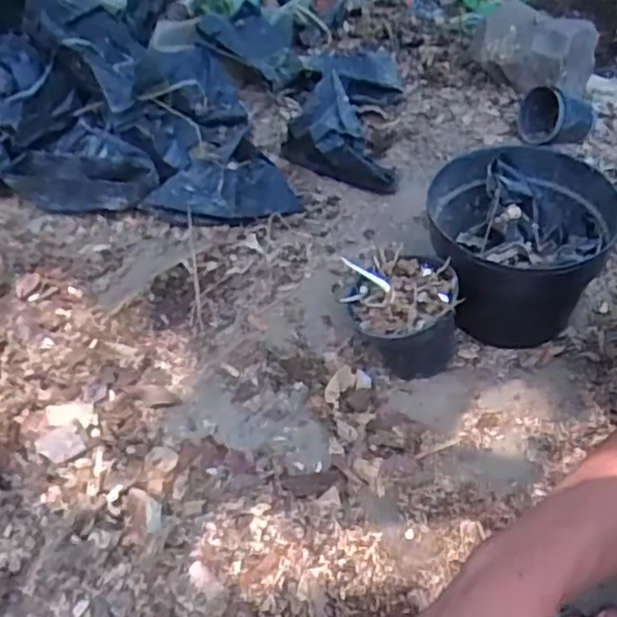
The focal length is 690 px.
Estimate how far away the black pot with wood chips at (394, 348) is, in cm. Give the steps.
Endpoints: (402, 256), (403, 379)
Actual span ~ 13.8 cm
Span in pixels = sqrt((403 - 402)**2 + (379 - 256)**2) = 123 px
Depth = focal length * actual span / span in pixels = 690 * 13.8 / 123 = 77.4 cm
